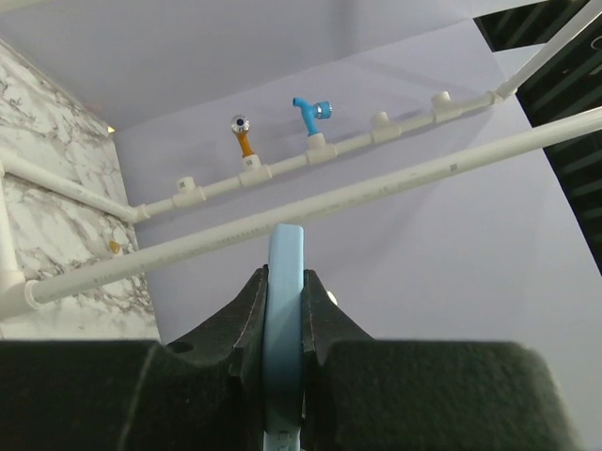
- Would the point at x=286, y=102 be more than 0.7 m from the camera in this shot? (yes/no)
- yes
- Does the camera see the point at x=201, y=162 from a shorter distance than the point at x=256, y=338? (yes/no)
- no
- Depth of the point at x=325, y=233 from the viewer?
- 0.828 m
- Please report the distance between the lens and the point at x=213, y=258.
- 0.832 m
